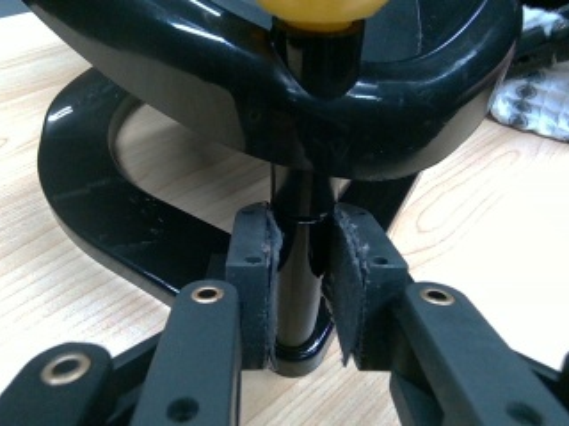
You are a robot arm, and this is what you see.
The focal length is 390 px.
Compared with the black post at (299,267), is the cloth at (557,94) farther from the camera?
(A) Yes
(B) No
A

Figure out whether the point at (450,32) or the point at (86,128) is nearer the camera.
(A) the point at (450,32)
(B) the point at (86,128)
A

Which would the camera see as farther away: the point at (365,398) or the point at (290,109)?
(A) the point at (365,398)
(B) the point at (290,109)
A

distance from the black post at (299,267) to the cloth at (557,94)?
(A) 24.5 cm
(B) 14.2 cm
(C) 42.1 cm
A

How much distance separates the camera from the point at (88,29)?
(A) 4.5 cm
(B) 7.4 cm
B

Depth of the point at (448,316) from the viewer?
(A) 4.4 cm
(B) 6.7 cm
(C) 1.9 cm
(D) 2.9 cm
B

